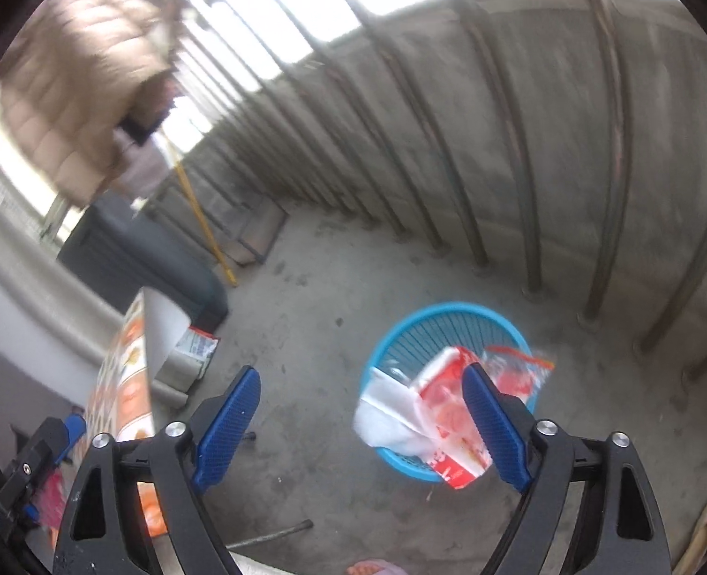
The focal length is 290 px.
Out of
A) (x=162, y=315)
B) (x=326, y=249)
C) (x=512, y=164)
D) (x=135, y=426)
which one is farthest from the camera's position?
(x=326, y=249)

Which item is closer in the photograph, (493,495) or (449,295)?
(493,495)

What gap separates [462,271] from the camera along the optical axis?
65.2cm

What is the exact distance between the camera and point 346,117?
2.369ft

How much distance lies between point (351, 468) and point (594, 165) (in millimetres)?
737

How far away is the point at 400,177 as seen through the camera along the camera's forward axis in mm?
560

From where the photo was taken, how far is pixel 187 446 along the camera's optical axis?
6.7cm

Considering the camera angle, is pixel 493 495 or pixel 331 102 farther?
pixel 331 102

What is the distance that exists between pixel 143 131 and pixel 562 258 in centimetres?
123.6

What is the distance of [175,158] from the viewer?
1.047 meters

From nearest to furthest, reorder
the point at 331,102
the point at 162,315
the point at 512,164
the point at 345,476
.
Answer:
1. the point at 512,164
2. the point at 345,476
3. the point at 162,315
4. the point at 331,102

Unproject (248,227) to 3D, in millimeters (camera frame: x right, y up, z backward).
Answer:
(-446, 256, -1152)

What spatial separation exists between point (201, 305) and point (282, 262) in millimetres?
381

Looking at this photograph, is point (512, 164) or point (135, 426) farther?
point (512, 164)

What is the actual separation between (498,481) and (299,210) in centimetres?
127.9

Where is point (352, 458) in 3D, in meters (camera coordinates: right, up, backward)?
(-0.005, -0.367, -0.544)

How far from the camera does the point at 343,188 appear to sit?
829 millimetres

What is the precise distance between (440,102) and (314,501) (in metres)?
0.882

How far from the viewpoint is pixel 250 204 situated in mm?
1364

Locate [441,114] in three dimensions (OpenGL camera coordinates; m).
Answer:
(0.174, 0.349, -0.485)

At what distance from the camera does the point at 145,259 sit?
85.6 centimetres

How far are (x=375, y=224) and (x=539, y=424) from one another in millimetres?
898

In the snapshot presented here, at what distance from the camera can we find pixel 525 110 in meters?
0.337
